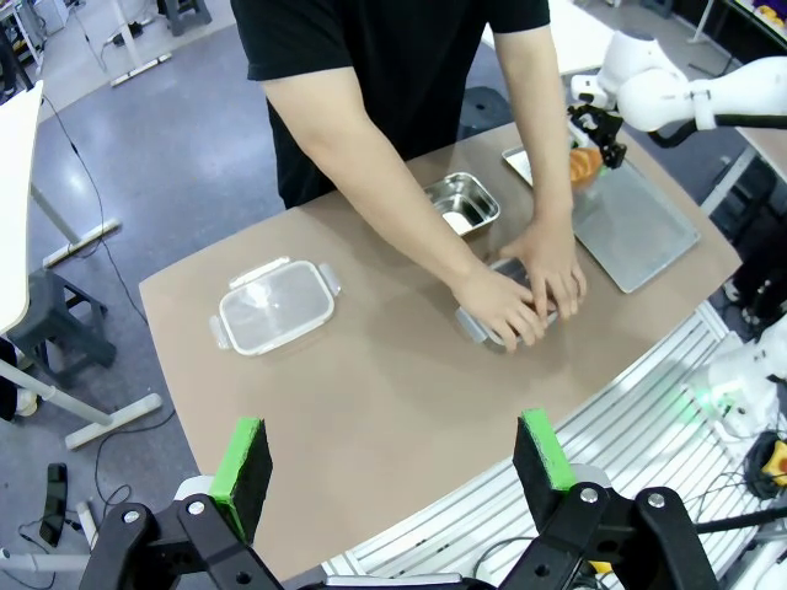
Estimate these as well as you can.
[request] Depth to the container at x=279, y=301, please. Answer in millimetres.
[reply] I'd say 758 millimetres.
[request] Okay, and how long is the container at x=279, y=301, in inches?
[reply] My estimate is 9.2 inches.
